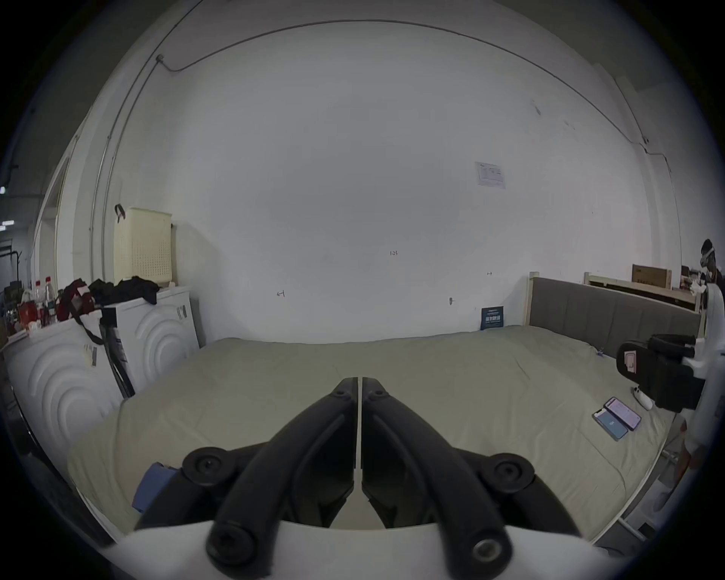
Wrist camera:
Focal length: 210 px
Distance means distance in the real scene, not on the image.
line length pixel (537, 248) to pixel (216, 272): 213.1 centimetres
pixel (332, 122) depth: 102.1 centimetres
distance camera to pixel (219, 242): 110.8 centimetres
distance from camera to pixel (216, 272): 113.2 centimetres
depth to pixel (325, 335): 119.1 centimetres
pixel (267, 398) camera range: 59.8 centimetres
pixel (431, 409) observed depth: 53.8 centimetres
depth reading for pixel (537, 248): 114.9 centimetres
